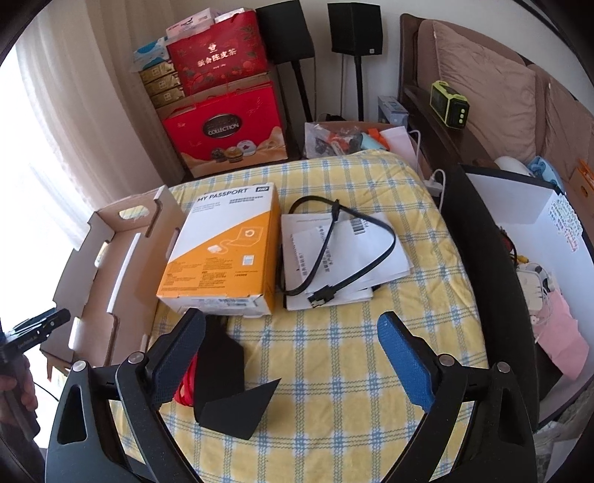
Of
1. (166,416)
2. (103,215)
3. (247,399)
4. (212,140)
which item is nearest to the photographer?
(247,399)

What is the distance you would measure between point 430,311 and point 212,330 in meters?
0.198

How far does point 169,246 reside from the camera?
0.842ft

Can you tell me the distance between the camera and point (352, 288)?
7.60 inches

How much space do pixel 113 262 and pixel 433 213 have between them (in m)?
0.456

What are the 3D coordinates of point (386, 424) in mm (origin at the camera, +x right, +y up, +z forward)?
(74, -138, 125)

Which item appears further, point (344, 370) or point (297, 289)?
point (297, 289)

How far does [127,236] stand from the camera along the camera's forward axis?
1.001ft

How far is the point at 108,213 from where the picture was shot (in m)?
0.282

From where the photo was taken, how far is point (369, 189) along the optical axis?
277 mm

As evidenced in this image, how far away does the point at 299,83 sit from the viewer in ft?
2.207

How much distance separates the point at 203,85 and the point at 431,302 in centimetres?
75.1

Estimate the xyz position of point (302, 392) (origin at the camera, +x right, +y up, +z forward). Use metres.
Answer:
(0.009, -0.117, 0.155)

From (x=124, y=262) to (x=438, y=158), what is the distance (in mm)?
655

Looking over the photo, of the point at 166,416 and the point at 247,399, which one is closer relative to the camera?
the point at 247,399

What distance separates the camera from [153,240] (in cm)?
22.6

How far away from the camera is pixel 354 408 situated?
0.459ft
